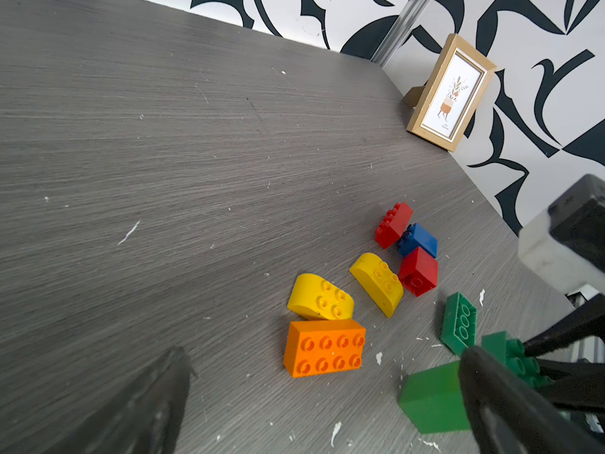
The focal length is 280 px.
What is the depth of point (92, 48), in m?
0.301
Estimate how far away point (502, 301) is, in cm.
44.4
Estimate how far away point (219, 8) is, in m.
0.492
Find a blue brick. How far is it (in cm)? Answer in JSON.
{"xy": [415, 239], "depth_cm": 35.7}
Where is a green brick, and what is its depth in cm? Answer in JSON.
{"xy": [457, 337], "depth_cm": 31.0}
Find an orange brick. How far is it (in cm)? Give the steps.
Position in the image: (325, 345)
Edges: (286, 349), (363, 346)
Size in pixels = sqrt((363 - 286)^2 + (349 - 346)^2) = 77 px
True size ≈ 6.4 cm
Depth = focal length * true size / size in pixels = 280 * 6.4 / 77 = 23.3 cm
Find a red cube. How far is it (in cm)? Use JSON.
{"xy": [420, 267], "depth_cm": 33.1}
